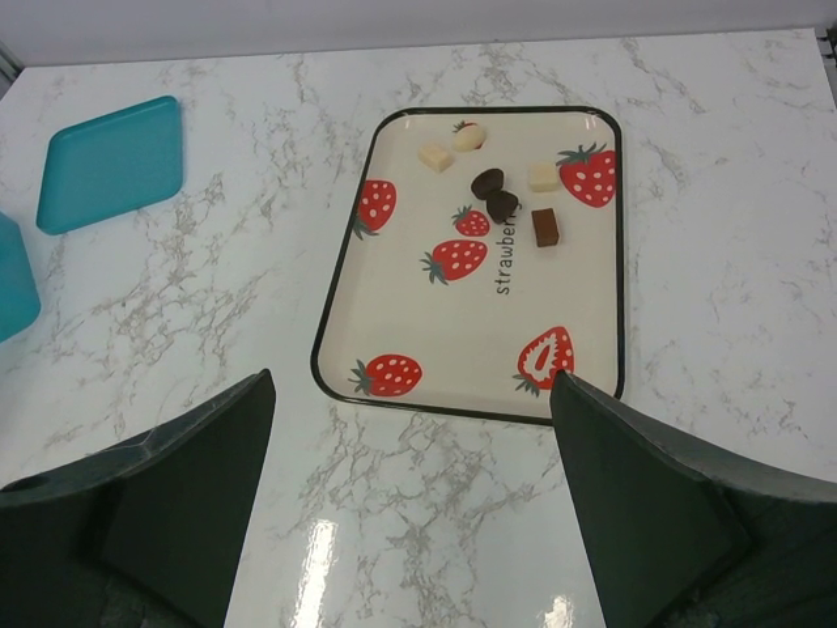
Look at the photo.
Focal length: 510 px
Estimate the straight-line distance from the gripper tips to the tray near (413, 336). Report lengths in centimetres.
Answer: 31.8
